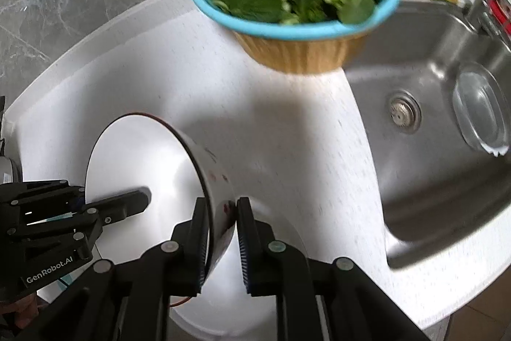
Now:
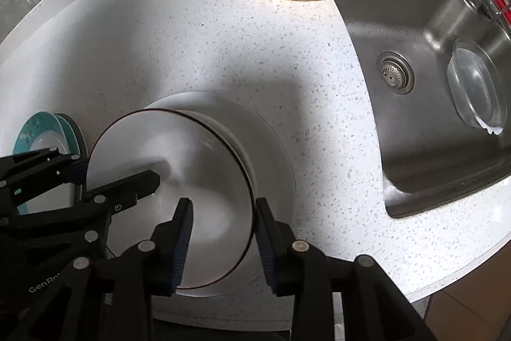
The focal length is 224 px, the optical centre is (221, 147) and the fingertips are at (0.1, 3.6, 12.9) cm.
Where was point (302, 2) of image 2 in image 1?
[314, 76]
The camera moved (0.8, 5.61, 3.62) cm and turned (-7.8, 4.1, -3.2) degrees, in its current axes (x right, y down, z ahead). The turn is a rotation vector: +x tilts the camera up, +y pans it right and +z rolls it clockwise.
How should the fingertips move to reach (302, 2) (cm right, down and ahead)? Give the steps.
Match in image 1: (314, 76)
Lens distortion: too large to triangulate
Estimated depth ~ 21.7 cm
Right of the camera ~ 9.9 cm
Down from the camera ~ -17.5 cm
Offset = (right, down, depth) - fingertips = (9.9, -17.5, 21.7) - (0.1, 3.6, 12.9) = (9.8, -21.1, 8.8) cm
Would the fingertips close on that exact spot? no
